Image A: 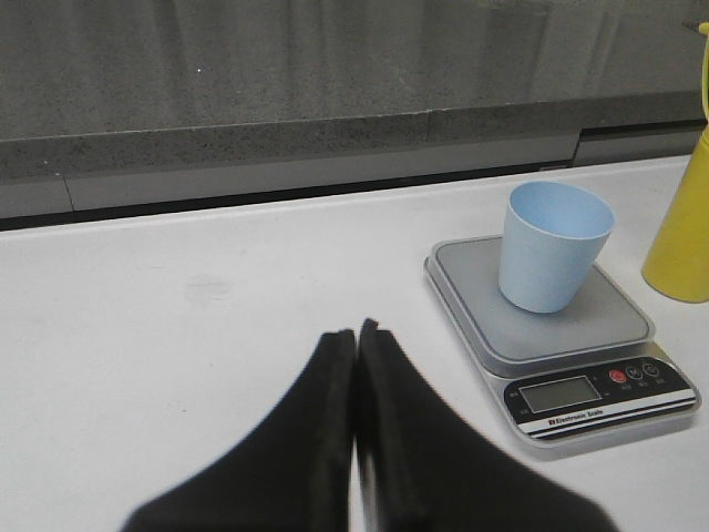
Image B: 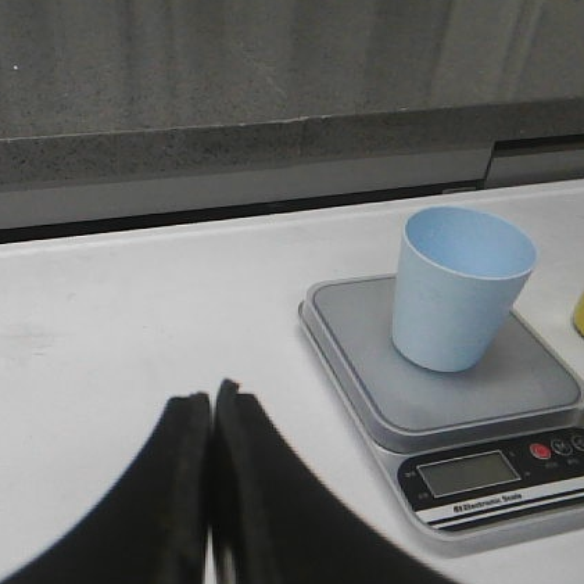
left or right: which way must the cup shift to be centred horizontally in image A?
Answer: left
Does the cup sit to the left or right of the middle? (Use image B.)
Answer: right
